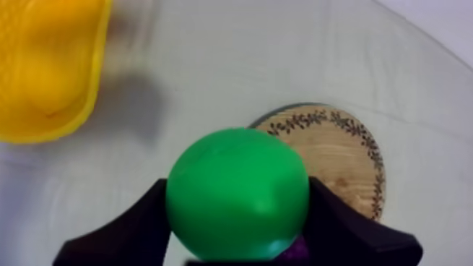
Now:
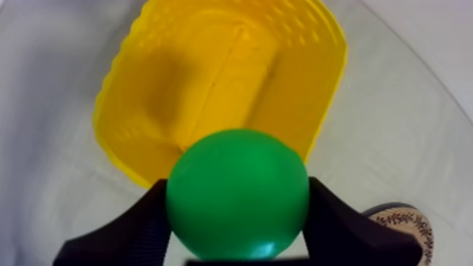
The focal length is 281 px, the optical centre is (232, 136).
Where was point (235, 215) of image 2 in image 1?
moved
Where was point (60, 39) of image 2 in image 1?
out of view
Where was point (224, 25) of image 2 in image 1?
[45, 14]
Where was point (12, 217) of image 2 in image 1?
out of view
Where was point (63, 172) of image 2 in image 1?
out of view
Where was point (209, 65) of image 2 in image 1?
[40, 48]
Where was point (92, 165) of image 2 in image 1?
out of view
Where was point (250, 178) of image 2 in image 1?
moved
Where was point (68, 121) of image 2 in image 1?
out of view
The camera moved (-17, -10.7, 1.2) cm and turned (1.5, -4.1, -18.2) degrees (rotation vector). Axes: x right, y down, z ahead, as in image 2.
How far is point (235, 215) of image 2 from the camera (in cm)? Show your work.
In image 1: it moved, so can't triangulate
Depth by eye ≈ 10.8 cm
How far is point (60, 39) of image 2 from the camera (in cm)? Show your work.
In image 1: out of view, so can't triangulate
Depth by eye ≈ 29.9 cm
